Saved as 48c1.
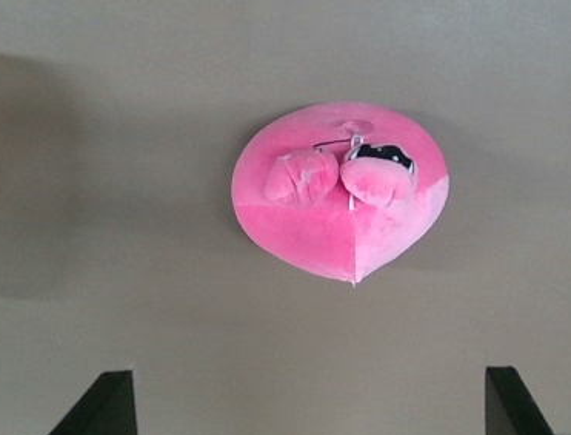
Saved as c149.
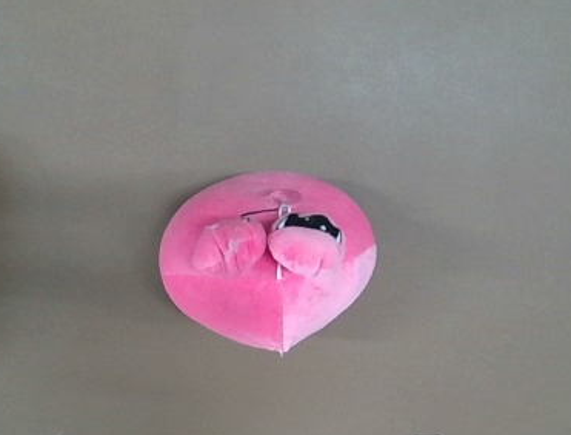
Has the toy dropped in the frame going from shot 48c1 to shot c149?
Yes.
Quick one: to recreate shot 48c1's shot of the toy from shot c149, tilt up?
No.
